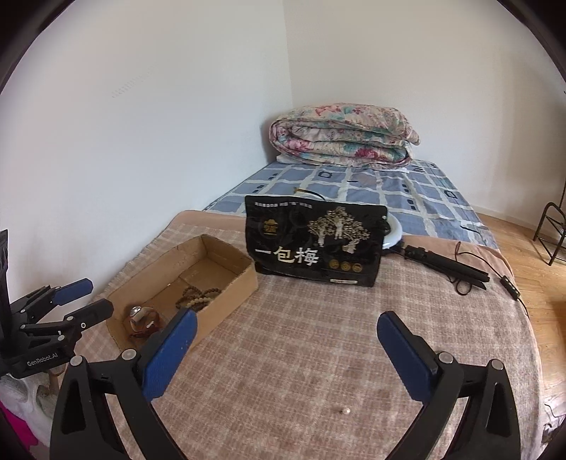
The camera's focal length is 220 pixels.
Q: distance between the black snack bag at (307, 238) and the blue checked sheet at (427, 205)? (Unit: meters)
~0.560 meters
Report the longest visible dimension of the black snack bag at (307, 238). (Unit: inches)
That's around 9.2 inches.
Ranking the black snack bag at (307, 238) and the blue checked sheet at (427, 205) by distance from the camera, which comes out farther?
The blue checked sheet is the farther one.
